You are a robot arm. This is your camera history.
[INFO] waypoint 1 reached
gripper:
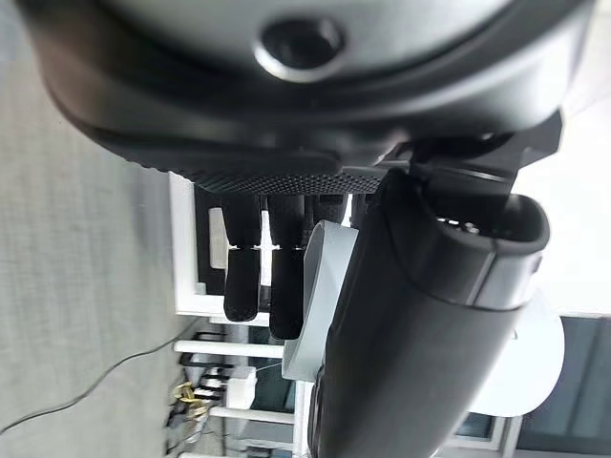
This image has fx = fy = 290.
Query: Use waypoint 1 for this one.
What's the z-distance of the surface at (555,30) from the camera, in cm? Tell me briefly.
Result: Around 4.0 centimeters.
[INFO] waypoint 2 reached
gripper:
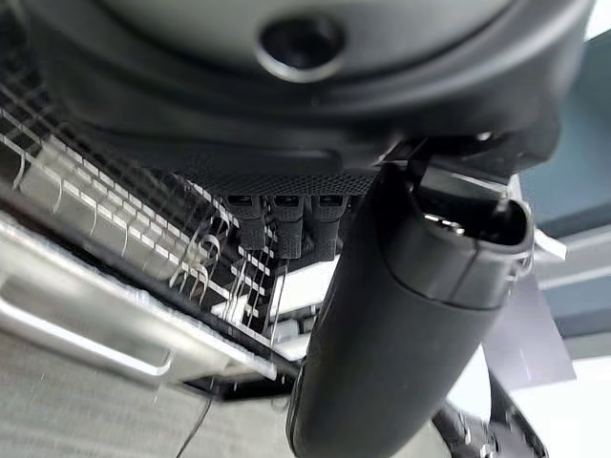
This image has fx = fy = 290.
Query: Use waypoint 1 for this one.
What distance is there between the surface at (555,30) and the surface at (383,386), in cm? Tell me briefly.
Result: Roughly 8.0 centimeters.
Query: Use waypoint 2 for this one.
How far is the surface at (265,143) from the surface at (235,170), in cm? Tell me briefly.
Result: About 1.2 centimeters.
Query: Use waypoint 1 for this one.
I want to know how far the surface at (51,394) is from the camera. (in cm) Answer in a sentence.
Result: It's roughly 85.2 centimeters from the lens.
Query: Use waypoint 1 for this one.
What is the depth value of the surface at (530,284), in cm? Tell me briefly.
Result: Depth: 6.3 centimeters.
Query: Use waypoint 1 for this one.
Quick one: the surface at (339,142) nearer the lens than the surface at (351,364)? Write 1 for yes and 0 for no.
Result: 1
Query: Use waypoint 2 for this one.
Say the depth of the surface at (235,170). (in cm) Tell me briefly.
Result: 6.6 centimeters.
